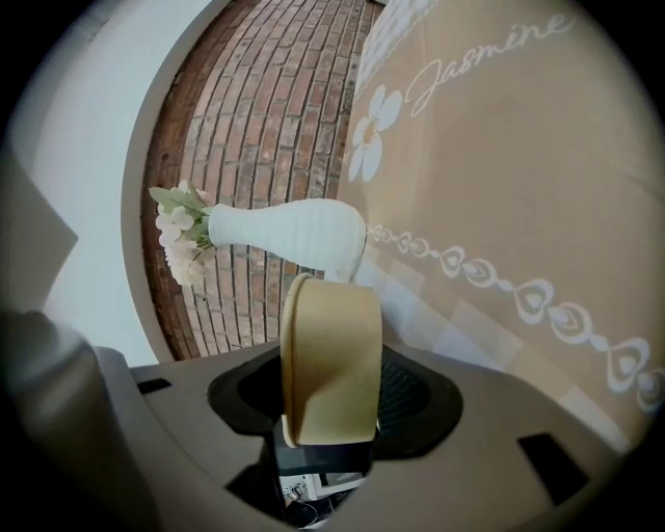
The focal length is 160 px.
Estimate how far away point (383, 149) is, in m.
0.176
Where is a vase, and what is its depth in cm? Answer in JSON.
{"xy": [313, 233], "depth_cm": 19.5}
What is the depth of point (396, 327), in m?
0.139
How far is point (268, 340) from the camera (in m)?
0.638
